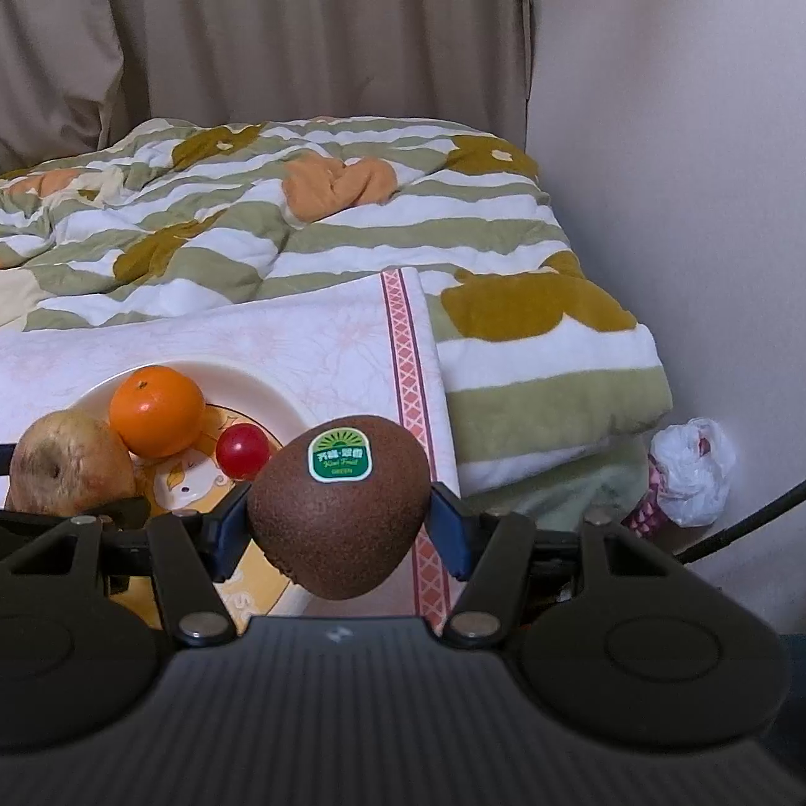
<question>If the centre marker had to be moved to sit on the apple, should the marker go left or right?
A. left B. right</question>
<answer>A</answer>
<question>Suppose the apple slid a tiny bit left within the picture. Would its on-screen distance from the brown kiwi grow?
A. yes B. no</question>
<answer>A</answer>
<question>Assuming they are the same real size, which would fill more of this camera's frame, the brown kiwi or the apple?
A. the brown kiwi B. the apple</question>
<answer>A</answer>
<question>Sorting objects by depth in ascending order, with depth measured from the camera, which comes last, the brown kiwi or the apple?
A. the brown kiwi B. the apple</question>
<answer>B</answer>
